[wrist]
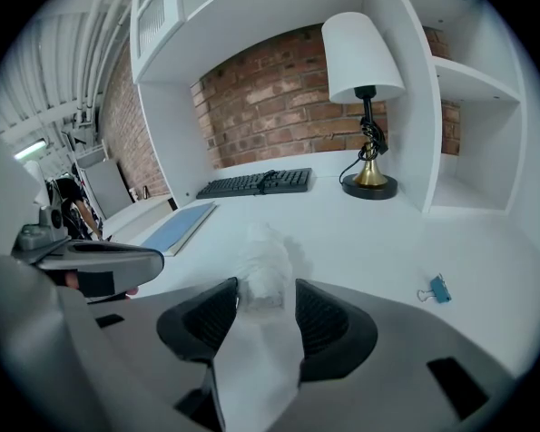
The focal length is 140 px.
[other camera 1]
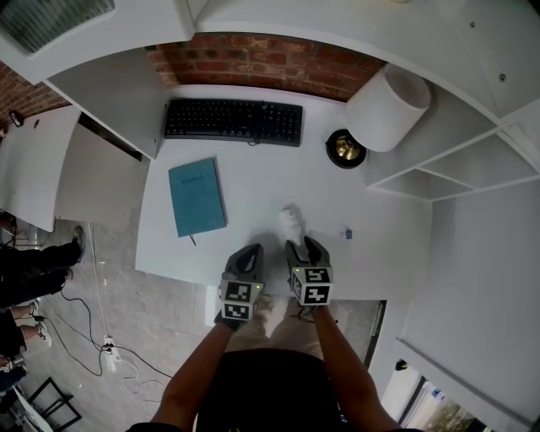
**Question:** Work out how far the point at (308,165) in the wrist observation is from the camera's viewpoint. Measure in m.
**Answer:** 0.425m

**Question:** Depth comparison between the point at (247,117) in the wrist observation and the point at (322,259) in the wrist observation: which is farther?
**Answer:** the point at (247,117) in the wrist observation

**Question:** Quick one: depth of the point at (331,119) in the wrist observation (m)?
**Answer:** 0.379m

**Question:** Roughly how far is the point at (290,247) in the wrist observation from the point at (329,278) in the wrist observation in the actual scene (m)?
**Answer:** 0.068m

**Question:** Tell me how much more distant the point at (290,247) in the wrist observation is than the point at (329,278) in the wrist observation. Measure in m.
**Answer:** 0.054m

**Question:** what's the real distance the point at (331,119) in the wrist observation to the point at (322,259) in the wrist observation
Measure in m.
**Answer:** 0.459m

